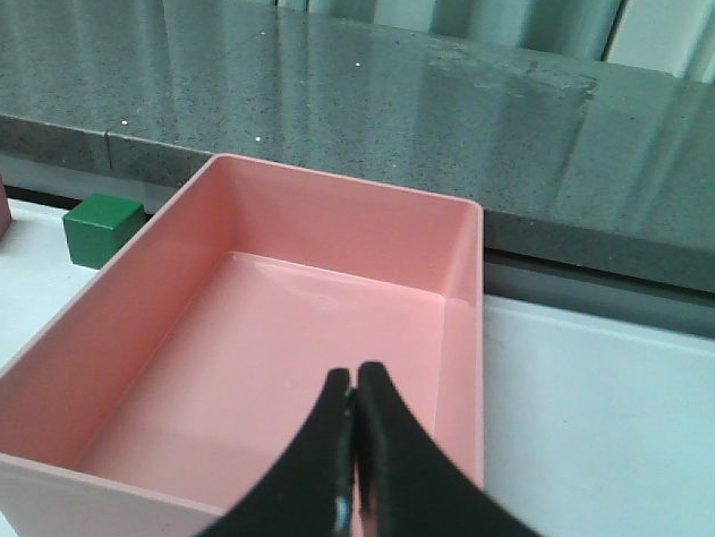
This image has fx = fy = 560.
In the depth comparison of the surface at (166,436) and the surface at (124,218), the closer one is the surface at (166,436).
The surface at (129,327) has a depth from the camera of 38.4 cm.
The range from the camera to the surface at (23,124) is 52.1 cm.
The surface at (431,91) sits 74.8 cm from the camera.
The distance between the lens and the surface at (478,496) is 7.0 cm.
